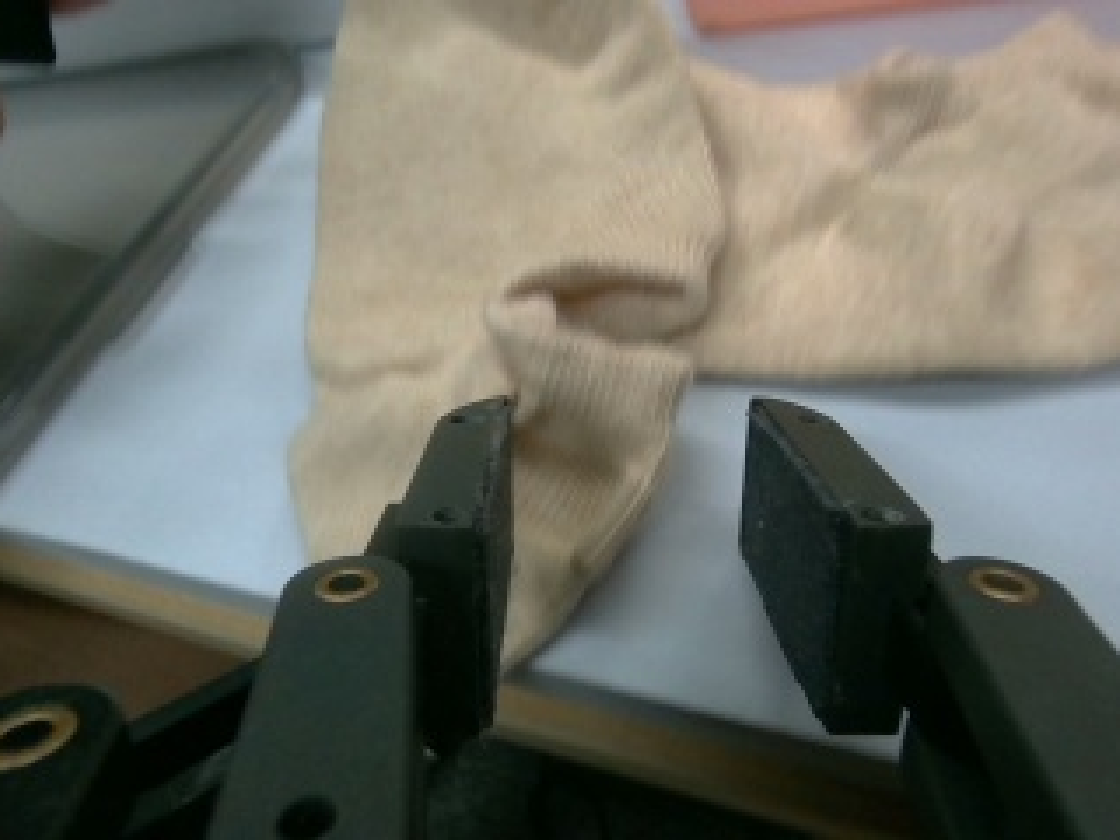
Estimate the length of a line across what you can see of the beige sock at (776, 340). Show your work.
Physical size ≈ 13.6 cm
Endpoints: (309, 318), (1116, 357)
Size in pixels = √((1116 - 309)² + (357 - 318)²) = 808 px
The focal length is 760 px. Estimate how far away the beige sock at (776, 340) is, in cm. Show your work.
Depth = focal length · physical size / size in pixels = 760 · 13.6 / 808 = 12.8 cm
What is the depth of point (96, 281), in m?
0.208
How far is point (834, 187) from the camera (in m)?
0.125
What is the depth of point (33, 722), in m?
0.056
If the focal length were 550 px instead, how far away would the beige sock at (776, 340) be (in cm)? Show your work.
Depth = focal length · physical size / size in pixels = 550 · 13.6 / 808 = 9.3 cm
